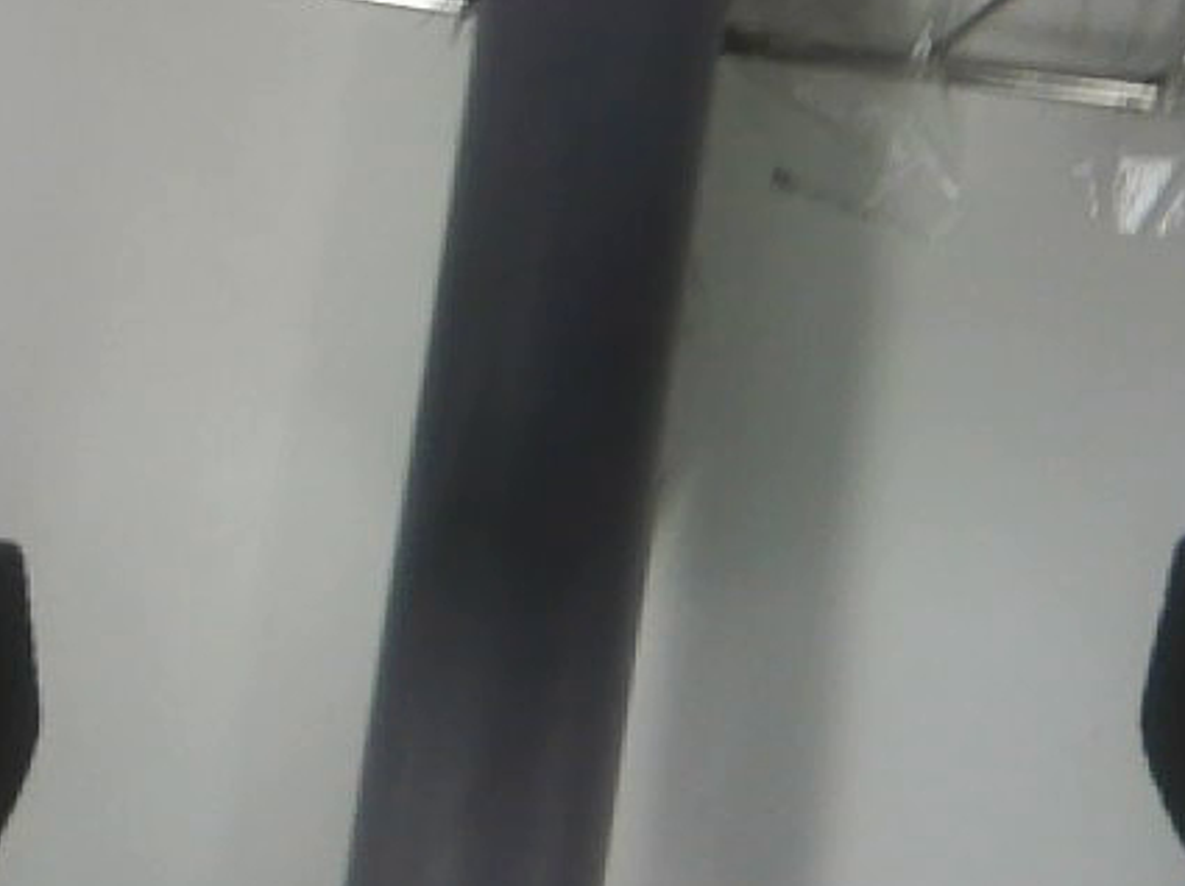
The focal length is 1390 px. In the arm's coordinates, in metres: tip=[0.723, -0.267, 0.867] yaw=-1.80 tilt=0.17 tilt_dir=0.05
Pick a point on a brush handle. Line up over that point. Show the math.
Brush handle: pixel (553, 352)
Spot straight below the gripper: (601, 488)
Error right in the image ≈ -0.005 m
Error up in the image ≈ 0.014 m
Image right, in the arm's axes = (cos(yaw), sin(yaw)) = (cos(-1.80), sin(-1.80)) = (-0.227, -0.974)
Image up, in the arm's axes = (-sin(yaw), cos(yaw)) = (0.974, -0.227)
Move = error right × image right + error up × image up = -0.005 × (-0.227, -0.974) + 0.014 × (0.974, -0.227) = (0.015, 0.002) m
New position = tip + move = (0.723, -0.267) + (0.015, 0.002) = (0.738, -0.265) m
Length of the move = √(0.015² + 0.002²) = 0.015 m
Lined up to begin with (within 0.02 m)? 0.015 < 0.02, so yes
